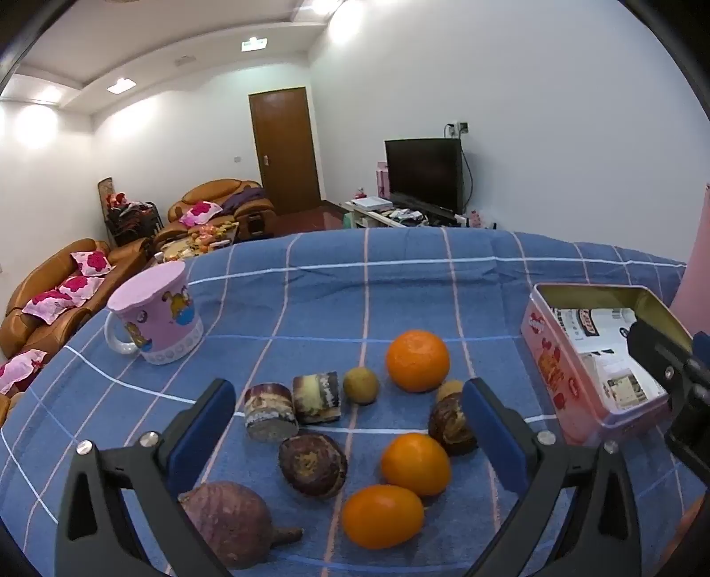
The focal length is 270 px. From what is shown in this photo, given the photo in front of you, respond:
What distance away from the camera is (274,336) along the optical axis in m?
0.262

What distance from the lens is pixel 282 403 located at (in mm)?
160

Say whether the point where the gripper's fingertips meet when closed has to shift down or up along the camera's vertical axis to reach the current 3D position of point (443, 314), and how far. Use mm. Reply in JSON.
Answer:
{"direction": "up", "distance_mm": 25}

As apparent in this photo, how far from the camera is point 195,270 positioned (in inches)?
14.07

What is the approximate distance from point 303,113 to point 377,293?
441.9 centimetres

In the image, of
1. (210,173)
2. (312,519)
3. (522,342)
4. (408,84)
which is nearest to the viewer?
(312,519)

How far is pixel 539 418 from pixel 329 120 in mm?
3908

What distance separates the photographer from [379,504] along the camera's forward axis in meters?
0.097

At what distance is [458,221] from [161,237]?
308.9 cm

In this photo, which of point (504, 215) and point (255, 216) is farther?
point (255, 216)

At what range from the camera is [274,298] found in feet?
0.992

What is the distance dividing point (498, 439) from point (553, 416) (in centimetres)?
13.3

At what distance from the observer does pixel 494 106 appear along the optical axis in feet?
3.230

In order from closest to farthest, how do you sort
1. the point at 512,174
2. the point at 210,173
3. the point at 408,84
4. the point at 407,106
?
the point at 512,174 < the point at 408,84 < the point at 407,106 < the point at 210,173

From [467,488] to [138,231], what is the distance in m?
4.114

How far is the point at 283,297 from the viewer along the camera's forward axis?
0.300 metres

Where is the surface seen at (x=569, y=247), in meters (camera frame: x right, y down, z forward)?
(0.272, -0.069, 0.245)

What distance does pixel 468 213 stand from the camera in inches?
57.47

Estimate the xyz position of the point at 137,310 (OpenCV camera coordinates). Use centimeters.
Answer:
(-19.8, 0.6, 20.1)

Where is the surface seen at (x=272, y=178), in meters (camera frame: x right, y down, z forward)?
(-1.162, -1.936, 3.786)

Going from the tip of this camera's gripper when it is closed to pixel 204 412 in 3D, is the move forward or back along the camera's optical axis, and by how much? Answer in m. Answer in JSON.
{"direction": "back", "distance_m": 0.055}

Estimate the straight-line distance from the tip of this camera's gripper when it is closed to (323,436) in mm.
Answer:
46

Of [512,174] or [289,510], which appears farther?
[512,174]

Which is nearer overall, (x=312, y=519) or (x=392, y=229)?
(x=312, y=519)

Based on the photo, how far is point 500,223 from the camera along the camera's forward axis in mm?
1276

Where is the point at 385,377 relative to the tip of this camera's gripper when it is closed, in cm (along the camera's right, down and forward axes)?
(3.0, 2.3, 7.6)

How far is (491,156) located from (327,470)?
5.176 ft
